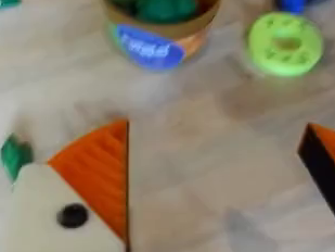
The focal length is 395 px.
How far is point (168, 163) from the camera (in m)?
0.44
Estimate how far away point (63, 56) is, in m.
0.51
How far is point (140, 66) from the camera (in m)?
0.50
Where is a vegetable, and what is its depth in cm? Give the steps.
Position in the image: (14, 154)
Edges: (4, 167), (26, 141)
Size in the image = sqrt((26 - 4)^2 + (167 - 141)^2) = 34 px
True size ≈ 3.7 cm
Distance = focal length * true size / size in the image = 395 * 3.7 / 34 = 43.0 cm
